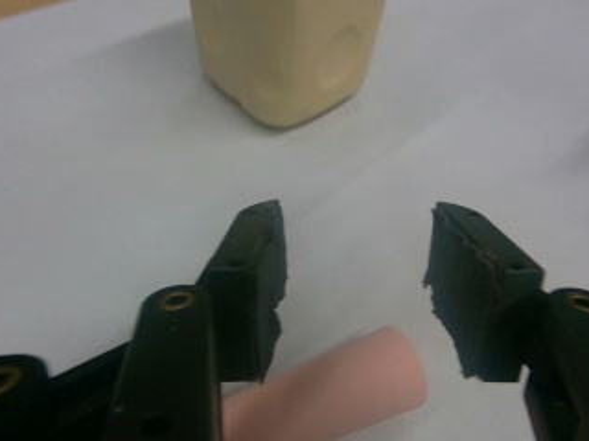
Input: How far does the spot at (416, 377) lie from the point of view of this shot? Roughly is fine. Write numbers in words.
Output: One hundred thirty-four millimetres
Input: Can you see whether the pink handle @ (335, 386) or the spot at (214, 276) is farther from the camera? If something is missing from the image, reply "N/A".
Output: The pink handle @ (335, 386)
